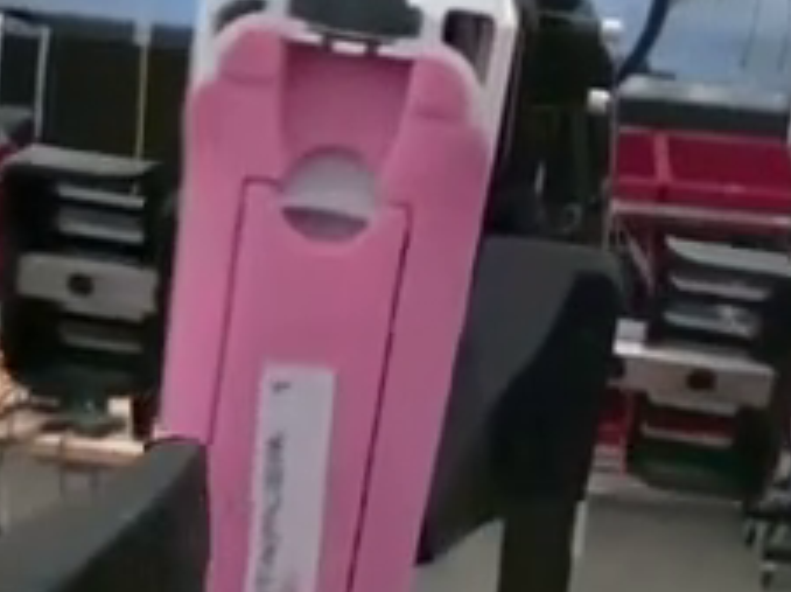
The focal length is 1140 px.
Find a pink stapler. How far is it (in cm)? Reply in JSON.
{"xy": [355, 26], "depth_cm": 15.4}
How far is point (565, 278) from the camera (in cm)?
22.9
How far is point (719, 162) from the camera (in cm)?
501.3
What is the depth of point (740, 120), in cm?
526.6
